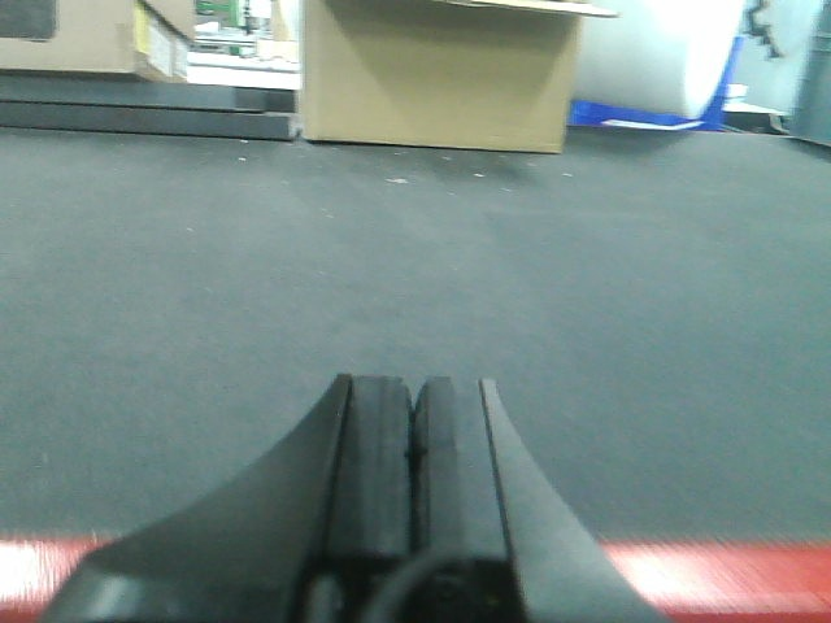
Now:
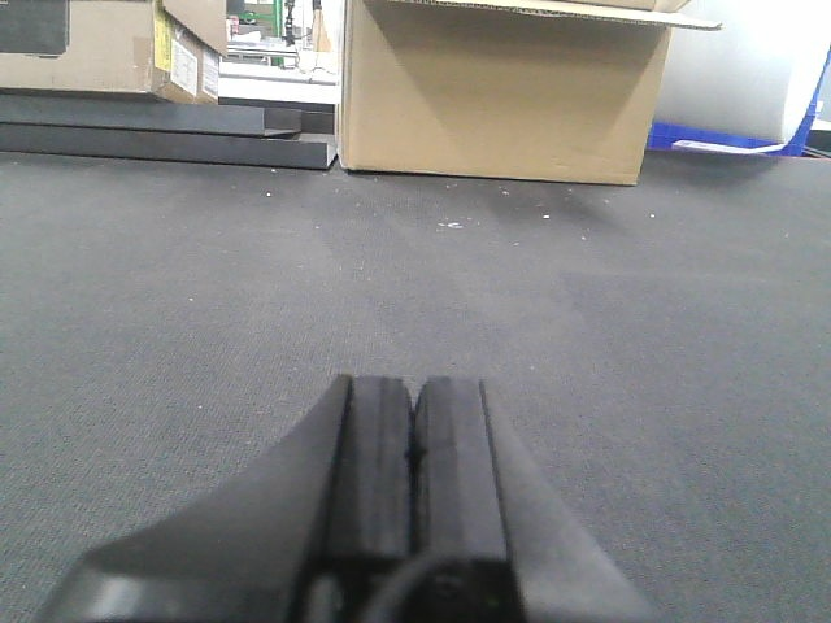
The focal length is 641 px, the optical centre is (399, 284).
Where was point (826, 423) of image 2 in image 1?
[665, 299]
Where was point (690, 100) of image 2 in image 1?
[606, 81]
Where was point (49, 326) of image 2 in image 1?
[86, 247]
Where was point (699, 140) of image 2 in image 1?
[627, 120]
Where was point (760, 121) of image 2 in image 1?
[665, 98]
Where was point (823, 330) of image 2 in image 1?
[682, 248]
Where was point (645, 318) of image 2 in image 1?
[548, 242]
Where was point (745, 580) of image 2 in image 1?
[585, 371]
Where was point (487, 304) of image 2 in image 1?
[427, 234]
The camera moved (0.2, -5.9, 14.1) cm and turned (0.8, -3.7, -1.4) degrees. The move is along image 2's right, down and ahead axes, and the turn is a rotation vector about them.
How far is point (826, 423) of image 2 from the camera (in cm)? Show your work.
In image 1: (665, 299)
Lens distortion: small
Without the rotation = (665, 299) rotated by (-0.8, 3.7, 1.4) degrees = (714, 316)
Parallax in x = 714 − 826 = -112 px
Pixels from centre = 714 − 399 = 315 px
Depth = (focal length × move right − pixels from centre × move ahead) / parallax = (641 × 0.2 − 315 × 14.1) / (-112) = (128.2 − 4441.5) / (-112) = -4313.3 / (-112) = 38.5 cm
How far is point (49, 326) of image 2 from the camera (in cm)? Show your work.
In image 1: (86, 247)
Lens distortion: small
Without the rotation = (86, 247) rotated by (-0.8, 3.7, 1.4) degrees = (137, 250)
Parallax in x = 137 − 49 = 88 px
Pixels from centre = 137 − 399 = -262 px
Depth = (focal length × move right − pixels from centre × move ahead) / parallax = (641 × 0.2 − (-262) × 14.1) / 88 = (128.2 − (-3694.2)) / 88 = 3822.4 / 88 = 43.4 cm
